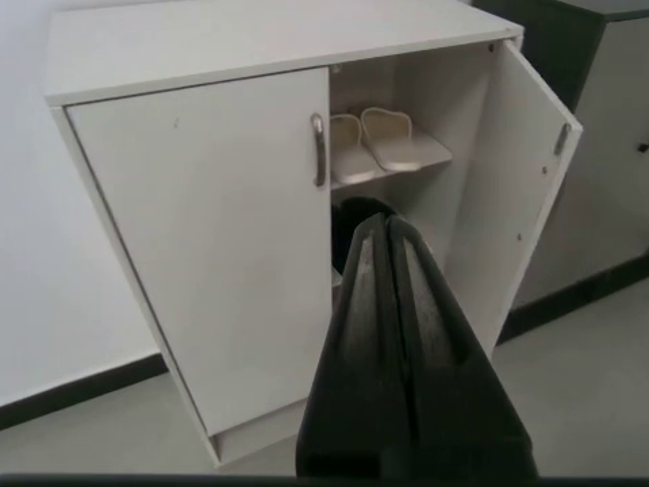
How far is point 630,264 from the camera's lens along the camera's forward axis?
130.7 centimetres

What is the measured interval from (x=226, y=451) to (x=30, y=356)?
48.7 centimetres

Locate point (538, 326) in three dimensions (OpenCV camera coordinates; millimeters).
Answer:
(660, 256, 1310)

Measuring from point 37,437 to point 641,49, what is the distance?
1506mm

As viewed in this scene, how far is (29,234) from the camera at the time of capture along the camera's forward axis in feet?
2.753

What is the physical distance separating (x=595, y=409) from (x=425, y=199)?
0.773 m

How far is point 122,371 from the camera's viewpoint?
112.8cm

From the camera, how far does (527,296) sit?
1129 millimetres

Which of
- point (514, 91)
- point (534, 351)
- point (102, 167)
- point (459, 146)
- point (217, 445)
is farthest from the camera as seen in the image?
point (534, 351)

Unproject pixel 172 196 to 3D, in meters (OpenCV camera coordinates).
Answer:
(-0.176, -0.054, 0.523)

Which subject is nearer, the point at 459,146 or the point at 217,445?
the point at 459,146

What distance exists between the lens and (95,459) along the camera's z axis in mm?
1047

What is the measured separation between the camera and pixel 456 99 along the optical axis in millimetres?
752

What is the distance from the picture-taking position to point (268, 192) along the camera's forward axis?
1.909 ft

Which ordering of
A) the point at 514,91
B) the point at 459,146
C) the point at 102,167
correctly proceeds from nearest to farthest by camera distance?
1. the point at 102,167
2. the point at 514,91
3. the point at 459,146

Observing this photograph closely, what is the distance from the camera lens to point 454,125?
2.545 ft

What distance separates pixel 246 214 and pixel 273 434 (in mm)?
687

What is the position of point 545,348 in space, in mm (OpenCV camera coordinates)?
(656, 311, 1260)

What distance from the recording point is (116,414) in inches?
43.88

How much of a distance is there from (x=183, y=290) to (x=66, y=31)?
0.351m

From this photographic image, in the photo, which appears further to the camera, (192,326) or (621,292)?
(621,292)

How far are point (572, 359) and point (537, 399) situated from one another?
0.189 metres

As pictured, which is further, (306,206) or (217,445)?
(217,445)
